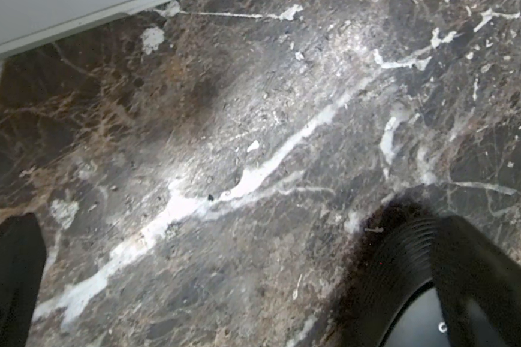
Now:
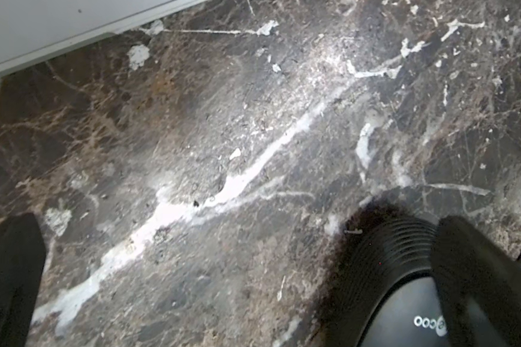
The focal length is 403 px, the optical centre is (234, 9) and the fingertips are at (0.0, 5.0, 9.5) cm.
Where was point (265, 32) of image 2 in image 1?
[288, 17]
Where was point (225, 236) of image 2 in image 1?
[240, 232]
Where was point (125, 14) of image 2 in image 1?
out of view
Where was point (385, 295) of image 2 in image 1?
[411, 296]
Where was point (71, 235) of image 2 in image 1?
[77, 228]
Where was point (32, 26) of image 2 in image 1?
[37, 3]
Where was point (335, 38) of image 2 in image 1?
[362, 25]
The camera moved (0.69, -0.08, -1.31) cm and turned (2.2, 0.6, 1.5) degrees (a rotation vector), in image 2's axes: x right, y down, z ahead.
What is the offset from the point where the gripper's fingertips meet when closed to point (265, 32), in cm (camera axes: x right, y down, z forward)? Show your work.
In image 1: (288, 17)
Lens distortion: small
With the camera's turn undone = (288, 17) rotated by (-2.2, -0.6, -1.5) degrees = (284, 31)
Parallax in x = 284 - 265 = 19 px
Pixels from centre = 284 - 234 = 50 px
Depth = (focal length · move right - pixels from centre · move ahead) / parallax = (403 · 0.69 - 50 · (-1.31)) / 19 = (278.07 - (-65.5)) / 19 = 343.57 / 19 = 18.1 cm
Right of the camera = (x - centre x) · depth / focal length = (265 - 234) · 18.1 / 403 = 1.4 cm
Down from the camera = (y - centre y) · depth / focal length = (32 - 9) · 18.1 / 403 = 1.0 cm
From the fingertips = (right, down, depth) - fingertips = (1.4, 1.0, 18.1) - (0.0, 5.0, 9.5) = (1.4, -4.0, 8.6) cm
Between the fingers? no
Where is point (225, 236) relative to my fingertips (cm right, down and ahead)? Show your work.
In image 1: (240, 232)
Lens distortion: small
With the camera's turn undone = (240, 232) rotated by (-2.2, -0.6, -1.5) degrees = (242, 252)
Parallax in x = 242 - 225 = 17 px
Pixels from centre = 242 - 234 = 8 px
Depth = (focal length · move right - pixels from centre · move ahead) / parallax = (403 · 0.69 - 8 · (-1.31)) / 17 = (278.07 - (-10.48)) / 17 = 288.55 / 17 = 17.0 cm
Right of the camera ≈ -0.4 cm
Down from the camera ≈ 9.0 cm
From the fingertips = (right, down, depth) - fingertips = (-0.4, 9.0, 17.0) - (0.0, 5.0, 9.5) = (-0.4, 4.0, 7.5) cm
Between the fingers? no
